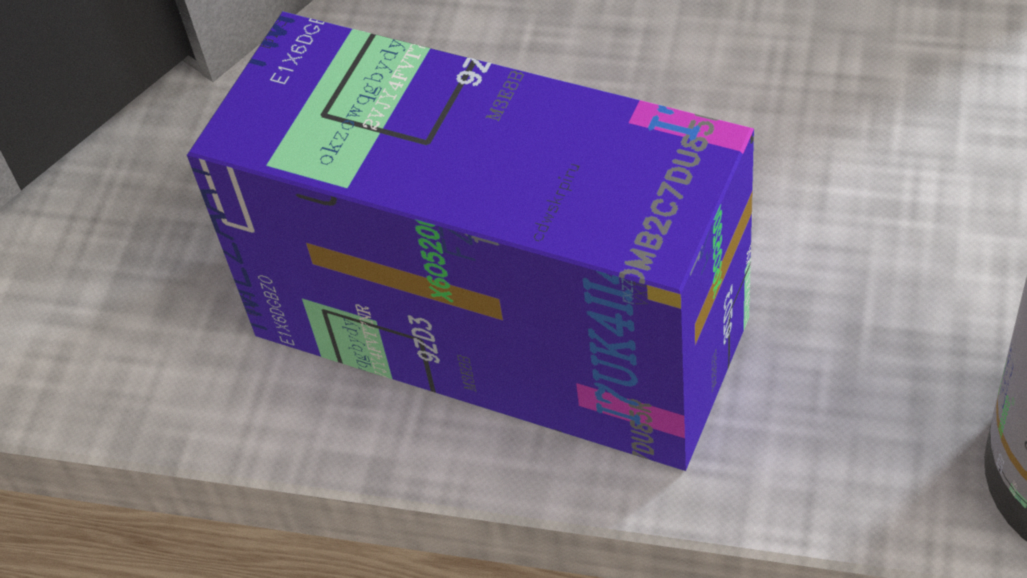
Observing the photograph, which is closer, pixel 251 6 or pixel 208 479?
pixel 208 479

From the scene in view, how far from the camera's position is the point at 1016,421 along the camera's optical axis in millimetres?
455

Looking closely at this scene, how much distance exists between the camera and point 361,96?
0.482 meters

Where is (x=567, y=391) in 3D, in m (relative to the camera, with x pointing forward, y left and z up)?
(0.496, -0.015, -0.029)

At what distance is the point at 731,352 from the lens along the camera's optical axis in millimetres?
522

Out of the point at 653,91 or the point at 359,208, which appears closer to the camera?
the point at 359,208

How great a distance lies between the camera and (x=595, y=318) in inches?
18.06

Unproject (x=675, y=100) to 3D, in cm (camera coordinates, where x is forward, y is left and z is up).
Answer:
(59.0, -5.5, 6.4)

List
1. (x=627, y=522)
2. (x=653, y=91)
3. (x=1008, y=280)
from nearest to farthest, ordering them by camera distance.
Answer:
1. (x=627, y=522)
2. (x=1008, y=280)
3. (x=653, y=91)

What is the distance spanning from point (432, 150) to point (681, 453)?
11.4cm

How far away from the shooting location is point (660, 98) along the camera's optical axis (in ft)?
1.941

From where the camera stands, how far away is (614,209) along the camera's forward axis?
45.0 cm

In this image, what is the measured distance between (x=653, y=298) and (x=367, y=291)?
3.77 inches

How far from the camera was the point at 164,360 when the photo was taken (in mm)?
547

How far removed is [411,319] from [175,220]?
0.121m

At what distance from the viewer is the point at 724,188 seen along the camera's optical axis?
1.481ft

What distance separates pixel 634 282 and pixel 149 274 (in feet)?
0.650

